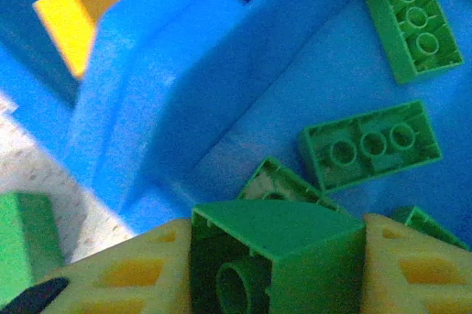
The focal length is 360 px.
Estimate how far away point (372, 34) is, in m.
0.212
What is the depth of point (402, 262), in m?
0.070
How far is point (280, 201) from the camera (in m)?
0.095
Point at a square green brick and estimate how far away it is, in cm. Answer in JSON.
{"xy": [19, 252], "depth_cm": 13.2}
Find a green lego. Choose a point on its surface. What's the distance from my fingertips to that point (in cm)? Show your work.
Where the fingertips would meet: at (277, 238), depth ≈ 9.3 cm
Green lego: at (419, 42), depth ≈ 19.9 cm
Forward = object depth − fingertip depth = 19.9 − 9.3 = 10.6 cm
Right of the fingertips ≈ 8.0 cm
Down from the fingertips ≈ -7.0 cm
Distance = √(forward² + right² + down²) = √(10.6² + 8.0² + (-7.0)²) = 15.0 cm
